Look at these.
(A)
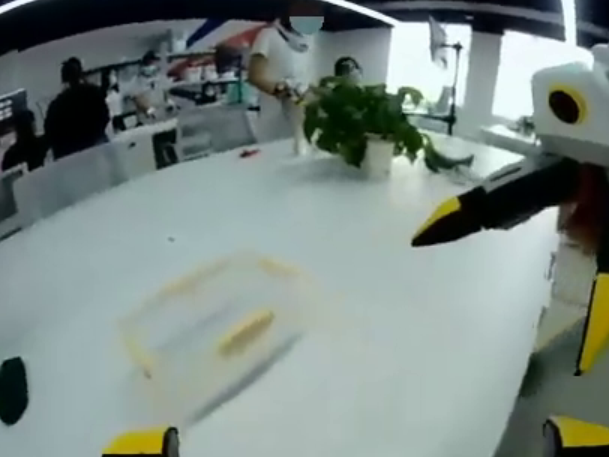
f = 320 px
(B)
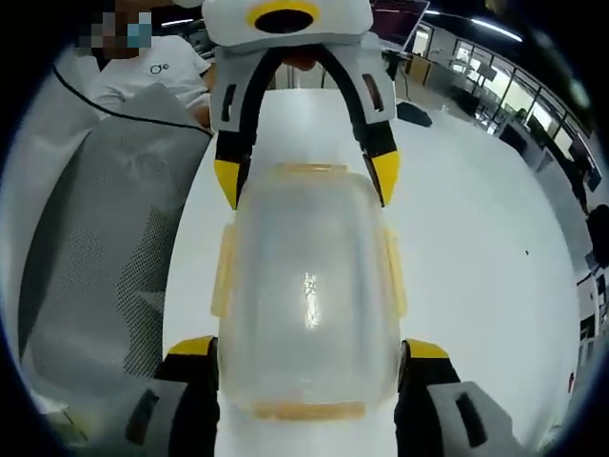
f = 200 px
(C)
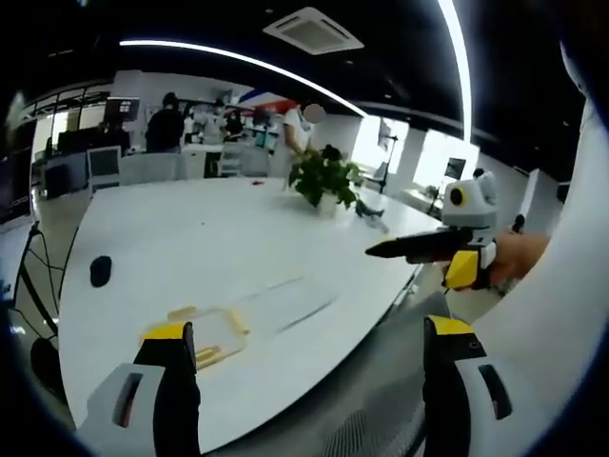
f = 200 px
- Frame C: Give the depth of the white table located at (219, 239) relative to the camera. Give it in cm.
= 57.5
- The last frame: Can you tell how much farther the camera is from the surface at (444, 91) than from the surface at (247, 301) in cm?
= 225.4
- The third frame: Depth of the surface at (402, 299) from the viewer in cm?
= 57.3
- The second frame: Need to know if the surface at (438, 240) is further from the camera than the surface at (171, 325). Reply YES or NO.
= YES
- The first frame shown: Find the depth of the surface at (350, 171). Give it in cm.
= 94.7
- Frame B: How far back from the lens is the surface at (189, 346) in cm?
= 8.1
